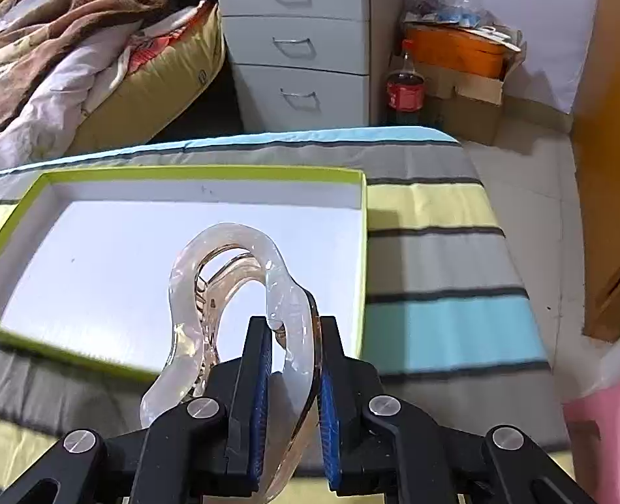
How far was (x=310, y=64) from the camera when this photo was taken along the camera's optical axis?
906 millimetres

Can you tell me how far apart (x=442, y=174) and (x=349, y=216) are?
0.291 ft

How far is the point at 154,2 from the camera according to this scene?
2.760ft

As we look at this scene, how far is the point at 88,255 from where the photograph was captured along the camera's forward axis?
26.9 centimetres

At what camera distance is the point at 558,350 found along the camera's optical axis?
701 millimetres

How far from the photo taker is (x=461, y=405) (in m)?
0.192

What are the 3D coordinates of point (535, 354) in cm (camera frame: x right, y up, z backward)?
(13.2, -6.1, -20.4)

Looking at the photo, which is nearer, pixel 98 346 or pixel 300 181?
pixel 98 346

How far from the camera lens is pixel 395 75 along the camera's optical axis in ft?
3.181

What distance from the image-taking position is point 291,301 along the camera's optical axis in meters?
0.113

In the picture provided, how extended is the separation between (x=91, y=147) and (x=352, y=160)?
2.056ft

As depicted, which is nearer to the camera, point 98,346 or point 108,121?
point 98,346

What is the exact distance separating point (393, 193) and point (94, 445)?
0.265 meters

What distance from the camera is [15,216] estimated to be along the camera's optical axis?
26.5cm

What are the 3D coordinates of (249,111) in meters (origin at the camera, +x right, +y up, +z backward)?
(-0.171, 0.400, -1.093)

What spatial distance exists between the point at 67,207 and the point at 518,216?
38.62 inches

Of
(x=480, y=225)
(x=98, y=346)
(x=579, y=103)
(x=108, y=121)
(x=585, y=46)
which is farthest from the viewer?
(x=579, y=103)

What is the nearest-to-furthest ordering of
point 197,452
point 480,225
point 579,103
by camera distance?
point 197,452
point 480,225
point 579,103

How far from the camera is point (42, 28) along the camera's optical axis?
0.809 meters

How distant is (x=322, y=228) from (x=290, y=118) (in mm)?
861

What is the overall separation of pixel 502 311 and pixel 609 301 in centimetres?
60.7

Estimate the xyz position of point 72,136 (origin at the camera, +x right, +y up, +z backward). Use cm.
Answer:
(-44.7, 21.3, -63.9)

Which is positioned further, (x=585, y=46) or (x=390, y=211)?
(x=585, y=46)
